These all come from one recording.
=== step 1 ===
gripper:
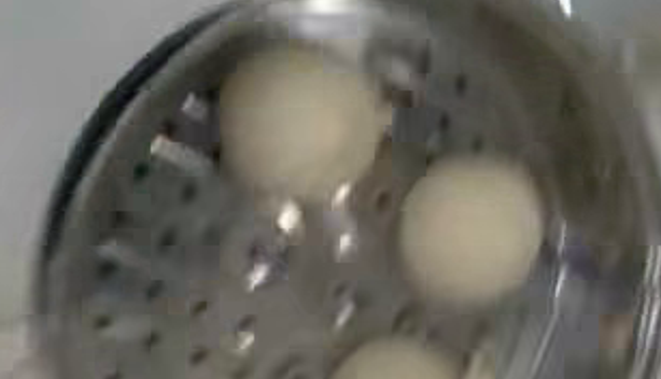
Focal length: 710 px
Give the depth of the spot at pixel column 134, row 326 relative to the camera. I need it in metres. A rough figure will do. 0.33 meters
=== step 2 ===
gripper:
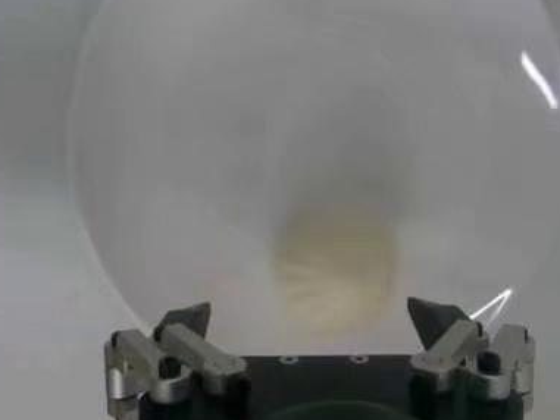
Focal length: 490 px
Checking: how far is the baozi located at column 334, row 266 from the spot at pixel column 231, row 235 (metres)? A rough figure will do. 0.07 meters
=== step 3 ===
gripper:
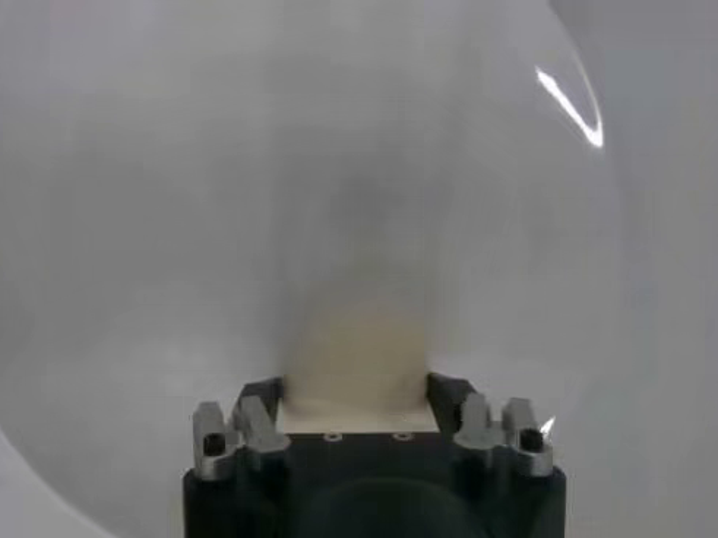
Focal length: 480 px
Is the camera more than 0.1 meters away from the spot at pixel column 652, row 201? yes
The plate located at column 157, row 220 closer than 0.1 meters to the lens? no
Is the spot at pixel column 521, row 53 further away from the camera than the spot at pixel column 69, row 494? yes
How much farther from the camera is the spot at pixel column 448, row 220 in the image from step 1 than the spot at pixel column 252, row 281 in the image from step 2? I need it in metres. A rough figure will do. 0.05 meters
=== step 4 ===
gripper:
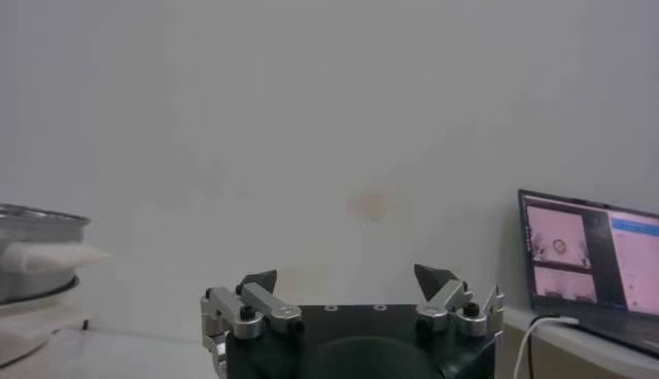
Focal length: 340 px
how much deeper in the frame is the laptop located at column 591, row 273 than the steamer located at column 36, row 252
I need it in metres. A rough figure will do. 0.43 meters
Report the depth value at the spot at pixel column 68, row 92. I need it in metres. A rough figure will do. 0.72 meters
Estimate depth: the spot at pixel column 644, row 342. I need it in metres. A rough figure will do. 0.48 meters
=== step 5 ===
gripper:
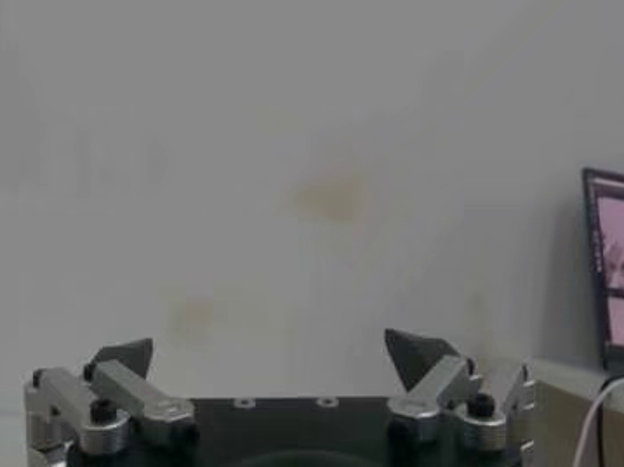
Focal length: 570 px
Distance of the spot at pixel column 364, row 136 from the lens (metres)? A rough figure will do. 0.78 meters
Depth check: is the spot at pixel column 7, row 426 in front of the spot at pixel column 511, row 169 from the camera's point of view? yes
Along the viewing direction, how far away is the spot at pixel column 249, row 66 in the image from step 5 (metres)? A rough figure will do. 0.75 meters
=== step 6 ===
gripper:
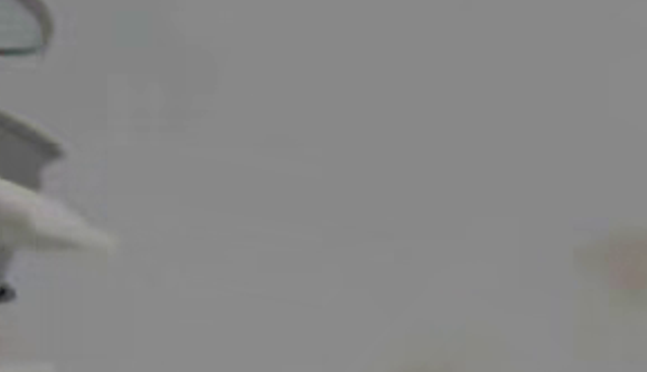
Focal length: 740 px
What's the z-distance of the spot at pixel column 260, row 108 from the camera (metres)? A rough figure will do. 0.73 meters
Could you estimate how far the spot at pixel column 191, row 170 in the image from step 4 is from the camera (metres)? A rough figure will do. 0.73 meters
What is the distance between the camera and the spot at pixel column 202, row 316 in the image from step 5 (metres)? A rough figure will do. 0.73 meters
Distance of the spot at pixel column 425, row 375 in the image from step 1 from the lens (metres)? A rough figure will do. 0.37 meters
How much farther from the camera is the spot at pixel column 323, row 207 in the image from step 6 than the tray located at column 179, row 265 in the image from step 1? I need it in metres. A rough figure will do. 0.38 meters
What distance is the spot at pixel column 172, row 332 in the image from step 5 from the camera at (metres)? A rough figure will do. 0.72 meters
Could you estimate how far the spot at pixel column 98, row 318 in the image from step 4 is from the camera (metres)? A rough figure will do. 0.66 meters
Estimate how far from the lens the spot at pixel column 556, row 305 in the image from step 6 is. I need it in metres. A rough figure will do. 0.68 meters
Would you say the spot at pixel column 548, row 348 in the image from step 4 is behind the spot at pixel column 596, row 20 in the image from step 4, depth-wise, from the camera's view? no
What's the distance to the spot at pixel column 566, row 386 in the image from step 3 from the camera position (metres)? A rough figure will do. 0.28 meters
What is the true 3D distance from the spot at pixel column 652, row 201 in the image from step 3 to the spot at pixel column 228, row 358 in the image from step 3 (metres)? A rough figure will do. 0.26 meters
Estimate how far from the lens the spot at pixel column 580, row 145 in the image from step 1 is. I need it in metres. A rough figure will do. 0.36 meters
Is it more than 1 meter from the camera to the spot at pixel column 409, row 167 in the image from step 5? no
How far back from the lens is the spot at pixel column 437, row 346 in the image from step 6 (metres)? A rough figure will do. 0.68 meters
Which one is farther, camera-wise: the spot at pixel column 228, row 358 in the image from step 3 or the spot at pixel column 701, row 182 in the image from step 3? the spot at pixel column 701, row 182 in the image from step 3
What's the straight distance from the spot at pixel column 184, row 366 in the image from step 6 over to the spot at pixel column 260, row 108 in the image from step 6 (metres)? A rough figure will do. 0.25 meters
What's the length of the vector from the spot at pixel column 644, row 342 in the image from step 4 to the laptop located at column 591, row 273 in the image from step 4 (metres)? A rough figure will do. 0.26 meters
